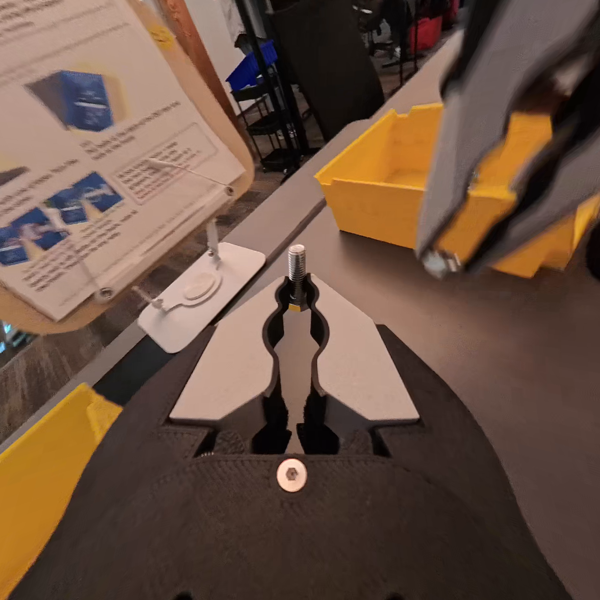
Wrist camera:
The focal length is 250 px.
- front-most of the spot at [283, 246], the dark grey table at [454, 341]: The dark grey table at [454, 341].
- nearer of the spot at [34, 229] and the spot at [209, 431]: The spot at [209, 431].
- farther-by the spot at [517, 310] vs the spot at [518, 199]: 15.3 cm.
